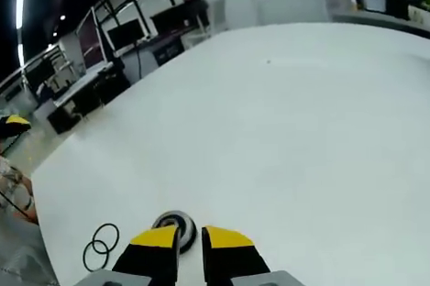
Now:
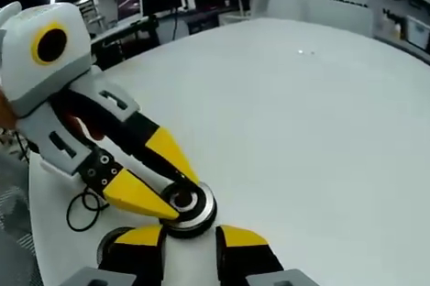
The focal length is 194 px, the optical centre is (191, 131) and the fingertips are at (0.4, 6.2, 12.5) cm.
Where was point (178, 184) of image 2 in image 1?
[163, 218]
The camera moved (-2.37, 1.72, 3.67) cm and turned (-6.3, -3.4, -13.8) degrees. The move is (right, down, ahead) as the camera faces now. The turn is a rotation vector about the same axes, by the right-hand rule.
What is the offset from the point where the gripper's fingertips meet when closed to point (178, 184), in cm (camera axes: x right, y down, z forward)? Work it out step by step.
Same point in image 1: (163, 218)
Lens distortion: too large to triangulate
Estimated depth ≈ 13.7 cm
Right of the camera ≈ -1.0 cm
Down from the camera ≈ 3.9 cm
From the fingertips = (right, down, depth) − fingertips = (-1.0, 3.9, 13.7) − (0.4, 6.2, 12.5) = (-1.4, -2.3, 1.2) cm
Between the fingers? no
